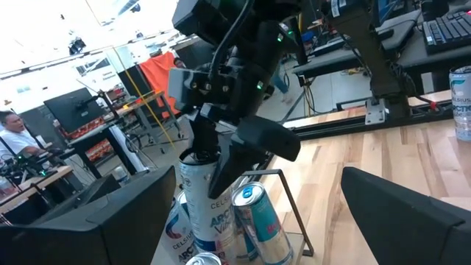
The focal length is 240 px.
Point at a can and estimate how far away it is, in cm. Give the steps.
Pixel: (255, 213)
Opposite edges: (247, 233), (278, 219)
Size in the image = sqrt((278 - 247)^2 + (233 - 219)^2) = 34 px
Physical size: about 4.9 cm
Depth = focal length * physical size / size in the image = 240 * 4.9 / 34 = 34.6 cm
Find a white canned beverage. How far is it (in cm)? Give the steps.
Pixel: (211, 212)
Opposite edges: (189, 212), (231, 203)
Size in the image = sqrt((231 - 189)^2 + (212 - 203)^2) = 43 px
Physical size: about 5.2 cm
Depth = focal length * physical size / size in the image = 240 * 5.2 / 43 = 29.0 cm
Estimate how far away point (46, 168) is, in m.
2.550
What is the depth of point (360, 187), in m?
0.092
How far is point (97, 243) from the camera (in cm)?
5.6
